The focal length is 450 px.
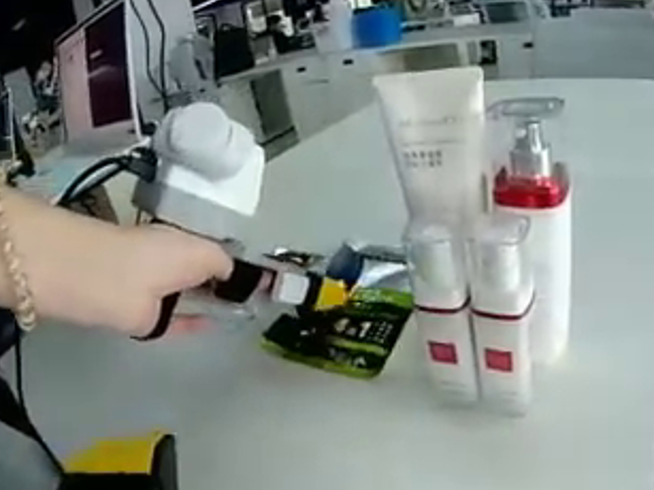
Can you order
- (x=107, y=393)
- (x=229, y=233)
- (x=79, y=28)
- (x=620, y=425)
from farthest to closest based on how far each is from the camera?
1. (x=79, y=28)
2. (x=107, y=393)
3. (x=229, y=233)
4. (x=620, y=425)

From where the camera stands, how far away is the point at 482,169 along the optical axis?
22.3 cm

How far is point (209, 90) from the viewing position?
11.658ft

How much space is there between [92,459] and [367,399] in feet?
0.704

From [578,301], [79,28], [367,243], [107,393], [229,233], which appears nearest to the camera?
[229,233]

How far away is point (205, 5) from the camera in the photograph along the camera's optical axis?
16.223ft

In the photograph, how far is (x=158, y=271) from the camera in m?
0.238

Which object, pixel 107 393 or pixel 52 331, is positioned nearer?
pixel 107 393

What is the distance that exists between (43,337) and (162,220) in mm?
378

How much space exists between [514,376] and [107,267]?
0.735 feet

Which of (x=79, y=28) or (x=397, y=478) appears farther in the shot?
(x=79, y=28)

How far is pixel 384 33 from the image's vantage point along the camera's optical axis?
8.890 ft

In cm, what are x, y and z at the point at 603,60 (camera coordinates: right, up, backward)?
(72.0, 50.3, -95.8)

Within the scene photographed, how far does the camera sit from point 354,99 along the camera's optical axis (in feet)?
9.103

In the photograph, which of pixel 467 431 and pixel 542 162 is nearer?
pixel 542 162

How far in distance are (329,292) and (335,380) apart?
0.070 m

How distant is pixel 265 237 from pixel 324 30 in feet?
9.072

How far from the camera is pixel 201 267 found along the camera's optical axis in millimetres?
254

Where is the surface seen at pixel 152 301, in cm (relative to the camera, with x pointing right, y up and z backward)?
(-10.1, -3.2, -24.2)

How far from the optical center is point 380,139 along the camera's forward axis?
0.784 metres

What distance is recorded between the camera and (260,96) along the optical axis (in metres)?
3.732

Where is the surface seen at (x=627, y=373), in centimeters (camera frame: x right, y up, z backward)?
(18.0, -8.3, -22.2)

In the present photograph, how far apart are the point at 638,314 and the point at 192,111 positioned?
12.74 inches
